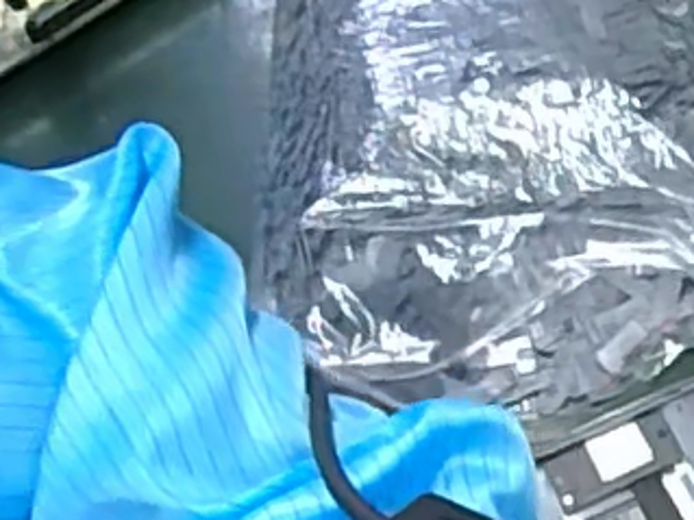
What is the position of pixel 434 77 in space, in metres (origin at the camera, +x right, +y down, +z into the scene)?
(0.033, -0.071, 0.476)

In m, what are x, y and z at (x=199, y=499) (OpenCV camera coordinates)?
(-0.032, 0.052, 0.281)

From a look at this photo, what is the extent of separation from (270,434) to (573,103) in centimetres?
21.2

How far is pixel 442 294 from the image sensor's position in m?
0.435

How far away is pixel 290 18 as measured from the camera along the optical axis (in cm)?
54.2

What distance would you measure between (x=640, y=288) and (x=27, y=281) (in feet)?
0.687

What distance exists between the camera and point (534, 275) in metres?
0.427

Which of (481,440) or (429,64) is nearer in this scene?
(481,440)

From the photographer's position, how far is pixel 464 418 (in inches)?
11.97

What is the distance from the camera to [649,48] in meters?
0.466

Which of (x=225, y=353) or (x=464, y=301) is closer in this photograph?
(x=225, y=353)

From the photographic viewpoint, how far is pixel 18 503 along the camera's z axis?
1.010 ft

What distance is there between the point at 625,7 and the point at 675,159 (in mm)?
74

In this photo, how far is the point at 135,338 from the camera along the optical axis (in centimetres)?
31.0

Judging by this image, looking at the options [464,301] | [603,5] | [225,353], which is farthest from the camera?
[603,5]

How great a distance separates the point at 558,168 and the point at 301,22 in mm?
145

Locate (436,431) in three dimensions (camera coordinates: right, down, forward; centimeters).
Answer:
(2.2, 4.1, 29.8)

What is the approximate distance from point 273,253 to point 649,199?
139 mm

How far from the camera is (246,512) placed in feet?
0.908

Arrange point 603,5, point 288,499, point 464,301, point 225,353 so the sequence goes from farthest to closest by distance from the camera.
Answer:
point 603,5, point 464,301, point 225,353, point 288,499

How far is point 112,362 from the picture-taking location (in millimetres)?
306

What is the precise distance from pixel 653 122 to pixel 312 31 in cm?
15.6
